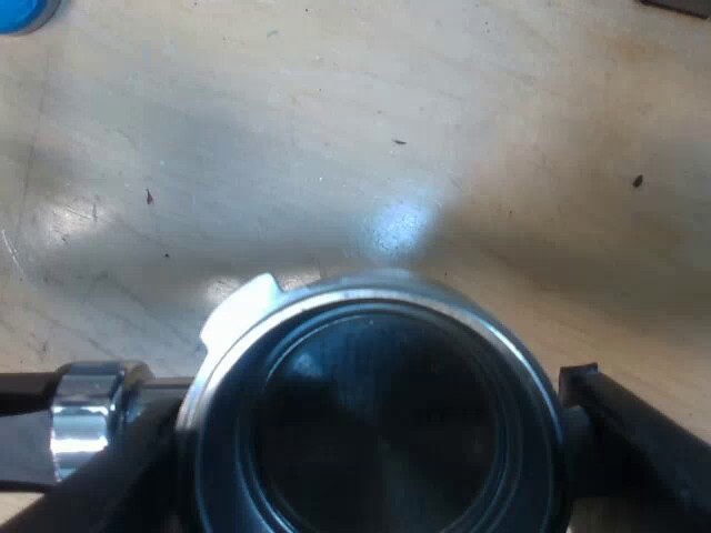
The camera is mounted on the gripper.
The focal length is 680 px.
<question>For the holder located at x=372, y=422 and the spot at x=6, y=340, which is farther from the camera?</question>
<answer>the spot at x=6, y=340</answer>
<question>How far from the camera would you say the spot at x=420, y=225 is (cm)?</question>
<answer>approximately 25.5 centimetres</answer>
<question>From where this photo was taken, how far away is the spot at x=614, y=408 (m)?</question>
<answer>approximately 0.098 metres</answer>
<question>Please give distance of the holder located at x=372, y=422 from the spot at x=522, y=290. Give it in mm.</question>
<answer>approximately 151 millimetres</answer>
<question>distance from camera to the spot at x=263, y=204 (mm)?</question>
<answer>approximately 266 millimetres</answer>
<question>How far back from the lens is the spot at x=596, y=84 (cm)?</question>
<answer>approximately 23.7 centimetres</answer>
